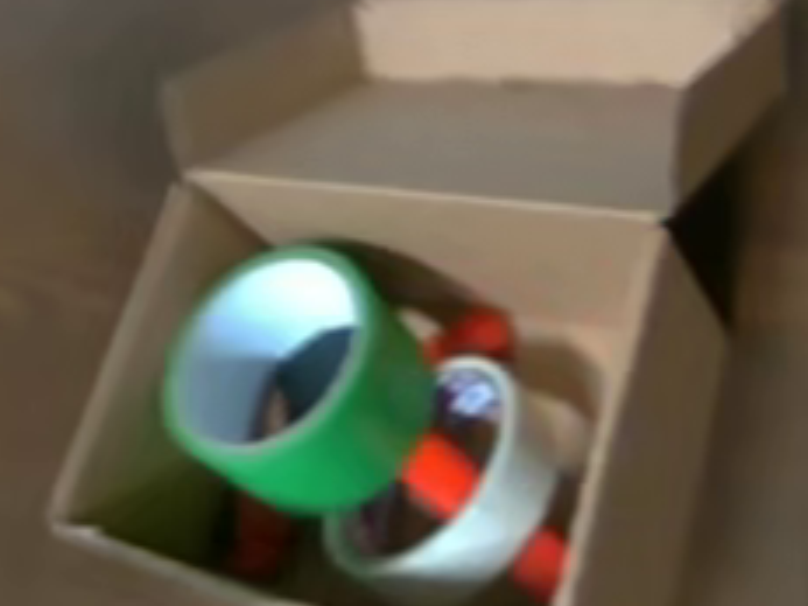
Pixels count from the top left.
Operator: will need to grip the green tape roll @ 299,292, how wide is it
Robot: 0.093 metres.
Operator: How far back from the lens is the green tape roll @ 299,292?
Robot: 0.417 metres.
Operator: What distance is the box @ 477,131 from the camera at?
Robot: 0.435 metres.
